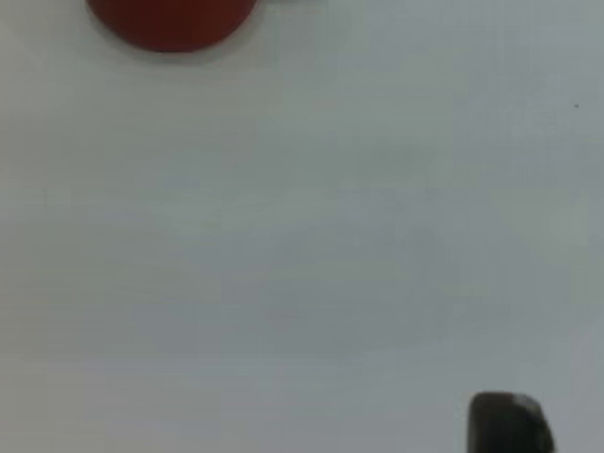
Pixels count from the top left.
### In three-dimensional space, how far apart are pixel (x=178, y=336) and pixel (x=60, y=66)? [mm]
approx. 154 millimeters

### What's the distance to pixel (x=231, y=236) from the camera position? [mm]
approx. 504 millimeters

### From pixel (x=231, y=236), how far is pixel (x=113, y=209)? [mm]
approx. 55 millimeters

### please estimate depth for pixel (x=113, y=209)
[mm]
approx. 506 millimeters

